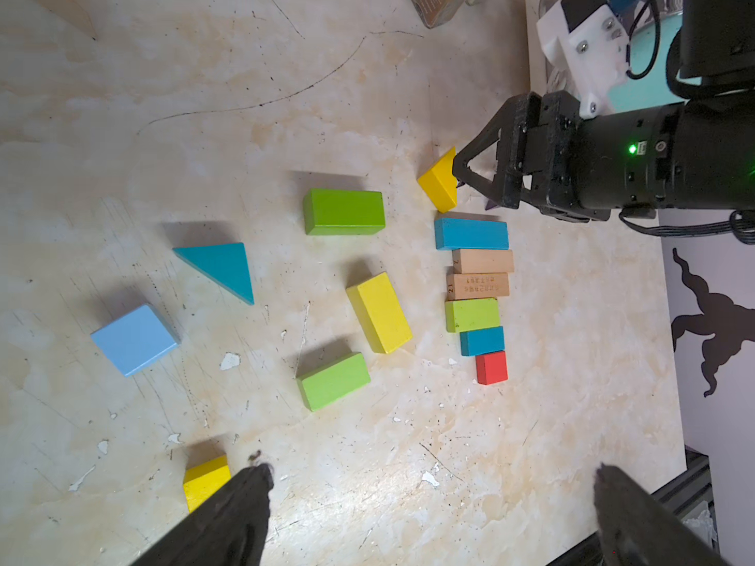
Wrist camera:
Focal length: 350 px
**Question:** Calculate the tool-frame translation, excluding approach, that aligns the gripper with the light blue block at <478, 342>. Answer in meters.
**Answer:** The gripper should go 0.056 meters right and 0.117 meters down.

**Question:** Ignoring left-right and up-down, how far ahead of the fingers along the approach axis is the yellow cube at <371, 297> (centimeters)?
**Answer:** Close to 19.0 centimeters.

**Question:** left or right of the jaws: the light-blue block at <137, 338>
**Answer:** Looks like left.

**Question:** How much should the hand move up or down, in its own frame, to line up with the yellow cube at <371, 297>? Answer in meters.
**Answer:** In gripper coordinates, the vertical correction needed to align with the yellow cube at <371, 297> is 0.043 meters down.

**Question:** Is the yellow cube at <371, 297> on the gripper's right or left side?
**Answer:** For the yellow cube at <371, 297>, it's left.

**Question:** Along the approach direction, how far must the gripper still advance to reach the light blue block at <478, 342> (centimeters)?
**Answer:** Something like 23.6 centimeters.

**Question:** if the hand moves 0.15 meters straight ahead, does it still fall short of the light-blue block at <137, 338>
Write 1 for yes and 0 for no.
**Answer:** 0

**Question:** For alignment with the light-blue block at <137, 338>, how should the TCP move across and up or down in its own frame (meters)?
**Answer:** Move 0.169 meters left and 0.026 meters down.

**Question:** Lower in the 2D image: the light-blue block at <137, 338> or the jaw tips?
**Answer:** The jaw tips are lower in the 2D image.

